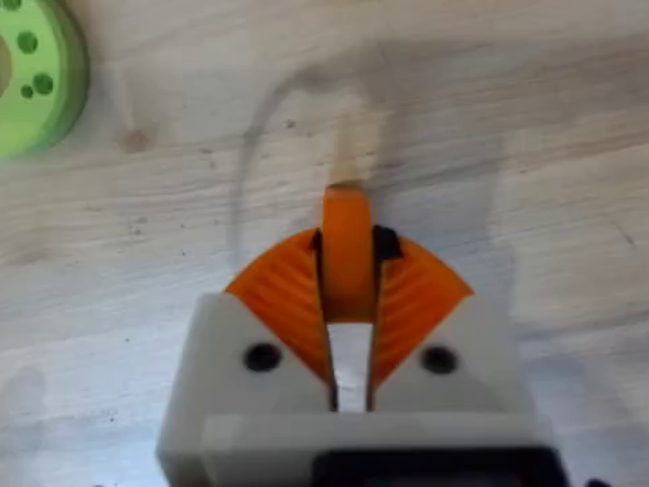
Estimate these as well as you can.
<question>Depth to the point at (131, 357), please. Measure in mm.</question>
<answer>The depth is 280 millimeters.</answer>
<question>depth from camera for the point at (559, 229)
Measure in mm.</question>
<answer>That's 254 millimeters.</answer>
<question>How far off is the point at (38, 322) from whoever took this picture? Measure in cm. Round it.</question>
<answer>Depth: 28 centimeters.</answer>
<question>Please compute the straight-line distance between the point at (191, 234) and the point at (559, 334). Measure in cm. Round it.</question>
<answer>Straight line: 20 centimeters.</answer>
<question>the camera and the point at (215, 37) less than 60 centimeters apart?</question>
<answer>yes</answer>
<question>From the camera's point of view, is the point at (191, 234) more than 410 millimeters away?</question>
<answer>no</answer>
